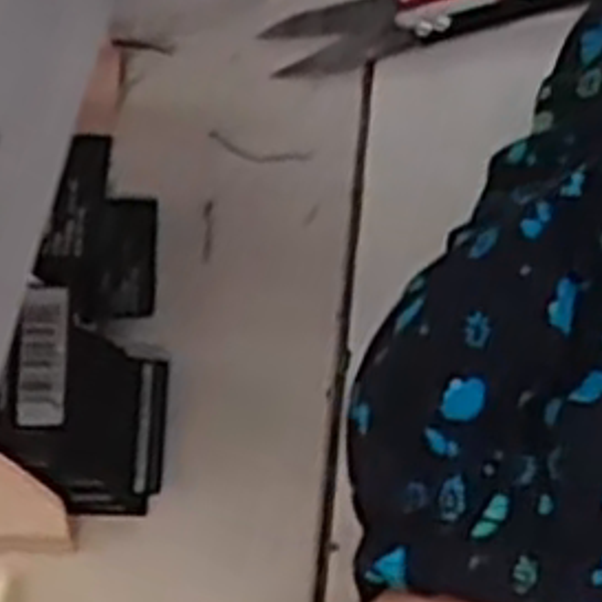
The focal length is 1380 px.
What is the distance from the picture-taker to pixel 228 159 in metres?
0.368

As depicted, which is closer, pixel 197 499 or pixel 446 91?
pixel 197 499

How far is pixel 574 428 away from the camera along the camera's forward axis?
0.261m

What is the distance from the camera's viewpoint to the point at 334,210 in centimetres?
36.4

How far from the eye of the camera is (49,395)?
291 mm

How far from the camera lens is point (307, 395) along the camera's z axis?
337mm

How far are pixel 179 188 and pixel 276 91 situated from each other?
0.042m

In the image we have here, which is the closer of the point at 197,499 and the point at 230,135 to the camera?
the point at 197,499

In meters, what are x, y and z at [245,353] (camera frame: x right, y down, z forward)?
(-0.014, 0.013, 0.342)

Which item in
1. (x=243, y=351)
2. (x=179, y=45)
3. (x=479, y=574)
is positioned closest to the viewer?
(x=479, y=574)

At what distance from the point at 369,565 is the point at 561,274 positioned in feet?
0.223

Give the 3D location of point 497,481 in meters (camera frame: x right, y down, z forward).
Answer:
(0.038, 0.035, 0.263)

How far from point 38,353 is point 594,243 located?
119 millimetres

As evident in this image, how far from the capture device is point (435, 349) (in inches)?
10.63

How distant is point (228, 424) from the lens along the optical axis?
33.1 centimetres

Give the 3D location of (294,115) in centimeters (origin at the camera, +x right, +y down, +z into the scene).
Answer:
(-0.2, -5.0, 38.0)

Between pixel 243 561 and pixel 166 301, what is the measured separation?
0.072 m

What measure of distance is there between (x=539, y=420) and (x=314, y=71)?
15.4cm

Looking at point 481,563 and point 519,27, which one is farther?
point 519,27

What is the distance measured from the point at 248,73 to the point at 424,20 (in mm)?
51

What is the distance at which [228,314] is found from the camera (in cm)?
34.7

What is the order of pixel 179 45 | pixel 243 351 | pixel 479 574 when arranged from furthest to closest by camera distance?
pixel 179 45, pixel 243 351, pixel 479 574

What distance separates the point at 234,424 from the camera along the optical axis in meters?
0.332
